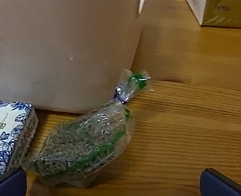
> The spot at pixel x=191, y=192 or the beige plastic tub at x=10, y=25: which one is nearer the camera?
the beige plastic tub at x=10, y=25
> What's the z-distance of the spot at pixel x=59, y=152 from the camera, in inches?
around 5.6in
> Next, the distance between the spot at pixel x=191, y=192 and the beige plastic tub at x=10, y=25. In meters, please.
around 0.145m
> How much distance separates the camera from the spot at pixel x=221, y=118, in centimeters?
around 20.3cm
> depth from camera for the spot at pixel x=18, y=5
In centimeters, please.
around 12.7cm
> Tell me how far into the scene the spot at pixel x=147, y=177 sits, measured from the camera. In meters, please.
around 0.167m
